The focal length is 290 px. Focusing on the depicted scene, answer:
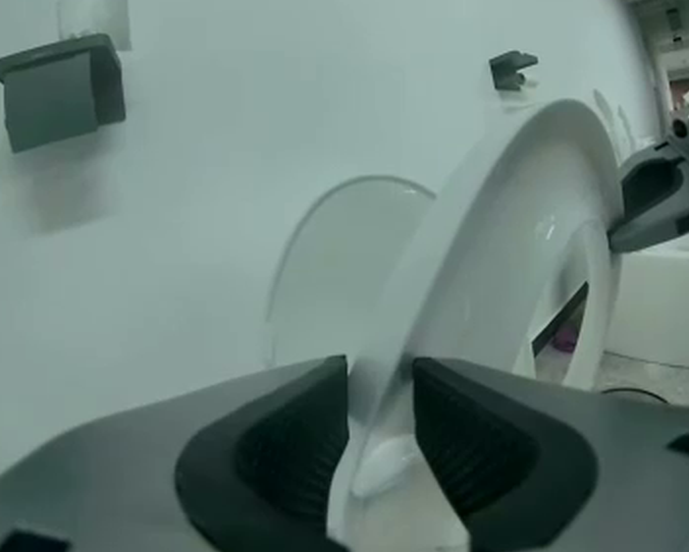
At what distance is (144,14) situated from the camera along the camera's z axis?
34.0cm

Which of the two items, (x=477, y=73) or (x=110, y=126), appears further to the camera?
(x=477, y=73)

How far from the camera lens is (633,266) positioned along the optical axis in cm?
74.6

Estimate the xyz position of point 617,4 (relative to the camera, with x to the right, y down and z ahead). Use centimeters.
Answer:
(287.9, -269.4, 148.1)

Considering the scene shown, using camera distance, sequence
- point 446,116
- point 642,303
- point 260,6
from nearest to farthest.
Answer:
point 260,6
point 446,116
point 642,303

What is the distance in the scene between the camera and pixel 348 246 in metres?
0.306

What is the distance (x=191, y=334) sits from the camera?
0.501 meters

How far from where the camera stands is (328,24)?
486 mm

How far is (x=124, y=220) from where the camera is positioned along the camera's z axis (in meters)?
0.421

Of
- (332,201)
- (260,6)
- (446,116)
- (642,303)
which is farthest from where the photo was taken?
(642,303)

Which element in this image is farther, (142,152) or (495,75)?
(495,75)

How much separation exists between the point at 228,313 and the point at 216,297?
35 mm

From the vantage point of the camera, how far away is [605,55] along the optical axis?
4.074 feet

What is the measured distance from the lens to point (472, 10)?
652 mm

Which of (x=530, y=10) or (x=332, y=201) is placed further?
(x=530, y=10)

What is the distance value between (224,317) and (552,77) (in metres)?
1.496

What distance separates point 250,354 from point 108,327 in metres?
0.249

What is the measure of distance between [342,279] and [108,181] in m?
0.414

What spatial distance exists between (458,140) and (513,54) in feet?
1.194

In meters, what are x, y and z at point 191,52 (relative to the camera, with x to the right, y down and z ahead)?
(-0.283, -0.374, 0.396)

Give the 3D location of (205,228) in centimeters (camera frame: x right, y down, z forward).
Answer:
(-23.7, -7.3, 47.9)

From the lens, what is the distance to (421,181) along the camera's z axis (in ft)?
2.163

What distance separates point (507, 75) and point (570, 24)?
42.80 inches
